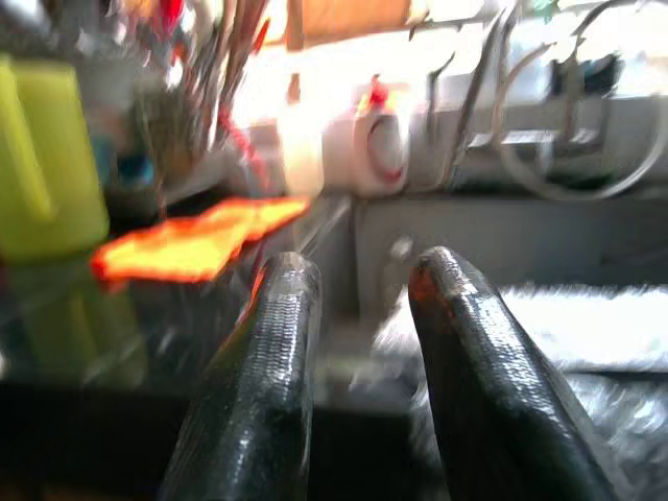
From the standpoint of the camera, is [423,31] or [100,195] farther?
[423,31]

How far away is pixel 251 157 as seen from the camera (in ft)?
2.281

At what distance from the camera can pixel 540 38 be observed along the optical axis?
61.6 cm

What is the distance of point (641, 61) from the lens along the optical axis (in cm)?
61.2

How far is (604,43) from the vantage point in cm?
60.6

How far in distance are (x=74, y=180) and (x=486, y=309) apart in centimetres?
55.4

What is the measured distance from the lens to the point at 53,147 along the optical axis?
47.7 cm

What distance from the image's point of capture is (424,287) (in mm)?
93

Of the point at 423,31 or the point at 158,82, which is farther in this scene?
the point at 423,31

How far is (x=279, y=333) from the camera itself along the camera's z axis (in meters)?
0.065

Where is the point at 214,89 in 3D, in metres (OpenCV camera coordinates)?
(-0.180, -0.240, 0.612)

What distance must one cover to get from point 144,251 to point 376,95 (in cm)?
44.3

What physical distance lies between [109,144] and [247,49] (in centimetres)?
25.3

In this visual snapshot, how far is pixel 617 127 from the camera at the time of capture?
0.649 m

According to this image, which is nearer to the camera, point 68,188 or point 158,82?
point 68,188

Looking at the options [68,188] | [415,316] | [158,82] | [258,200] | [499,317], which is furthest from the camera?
[258,200]

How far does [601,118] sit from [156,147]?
69.2 centimetres

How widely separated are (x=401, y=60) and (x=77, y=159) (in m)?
0.515

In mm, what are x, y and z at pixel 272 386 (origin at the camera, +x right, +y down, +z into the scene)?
(-9, 19, 58)

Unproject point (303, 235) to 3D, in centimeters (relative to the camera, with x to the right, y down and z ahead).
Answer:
(-4.0, -2.0, 49.6)

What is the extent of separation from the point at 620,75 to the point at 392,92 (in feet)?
1.105

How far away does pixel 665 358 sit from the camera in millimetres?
188

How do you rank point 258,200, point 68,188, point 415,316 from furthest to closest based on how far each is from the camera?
point 258,200, point 68,188, point 415,316
